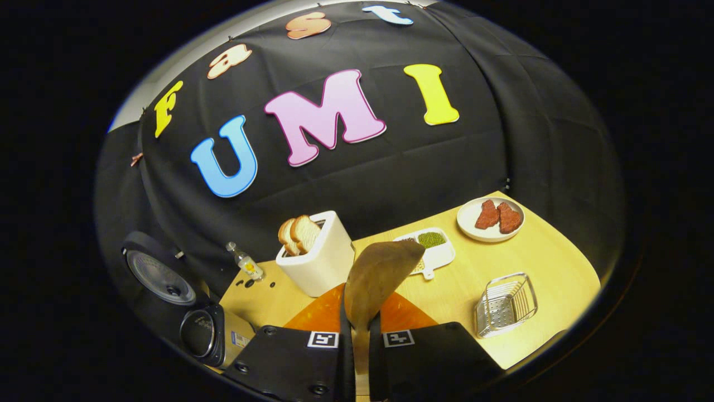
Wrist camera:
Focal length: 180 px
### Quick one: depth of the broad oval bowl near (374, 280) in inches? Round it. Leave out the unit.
4

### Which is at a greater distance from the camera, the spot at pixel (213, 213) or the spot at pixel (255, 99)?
spot at pixel (213, 213)

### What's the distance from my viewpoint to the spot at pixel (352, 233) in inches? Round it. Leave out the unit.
27

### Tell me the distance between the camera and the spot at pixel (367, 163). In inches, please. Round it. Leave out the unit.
23

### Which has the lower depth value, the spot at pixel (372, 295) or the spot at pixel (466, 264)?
spot at pixel (372, 295)

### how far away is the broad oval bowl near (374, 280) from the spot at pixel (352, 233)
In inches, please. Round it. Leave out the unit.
24

